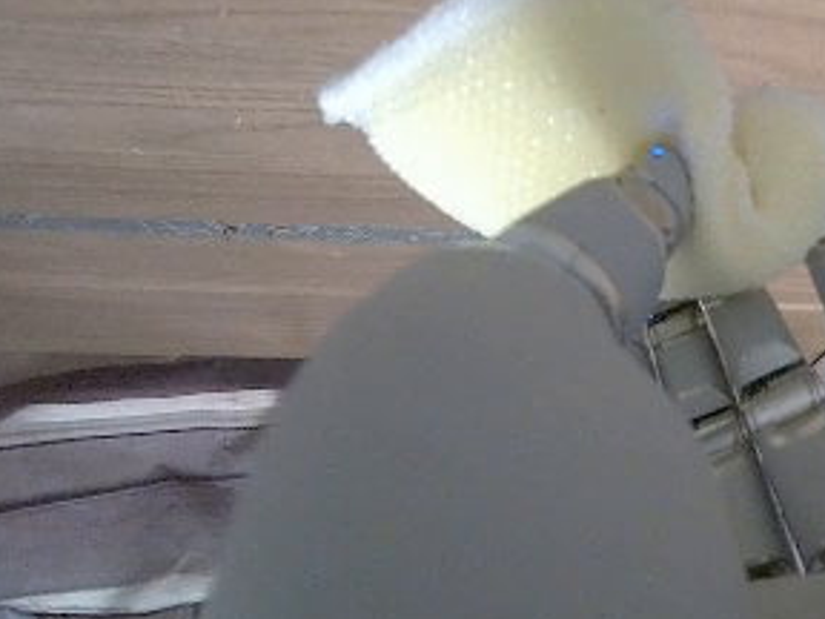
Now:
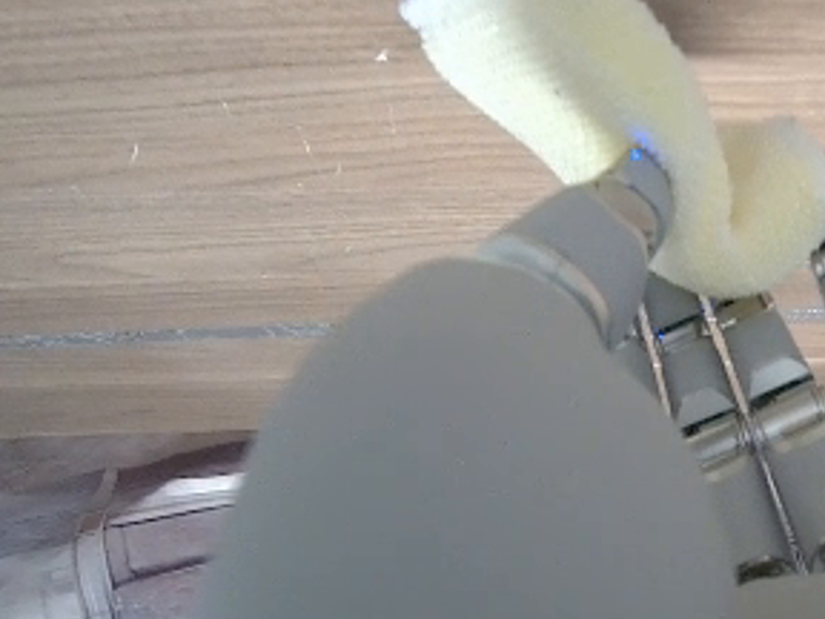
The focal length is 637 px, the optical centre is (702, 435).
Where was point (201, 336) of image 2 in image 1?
[61, 226]
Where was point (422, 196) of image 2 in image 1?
[324, 59]
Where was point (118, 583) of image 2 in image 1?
out of view
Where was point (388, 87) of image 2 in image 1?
out of view
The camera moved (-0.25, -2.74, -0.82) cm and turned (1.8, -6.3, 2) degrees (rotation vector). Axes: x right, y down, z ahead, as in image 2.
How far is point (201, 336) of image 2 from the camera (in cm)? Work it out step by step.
Match in image 1: (61, 226)
Lens distortion: small, but non-square pixels can throw off triangulation
Estimated depth ≈ 42.7 cm
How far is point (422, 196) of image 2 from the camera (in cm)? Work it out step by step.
Match in image 1: (324, 59)
Lens distortion: small, but non-square pixels can throw off triangulation
Estimated depth ≈ 28.0 cm
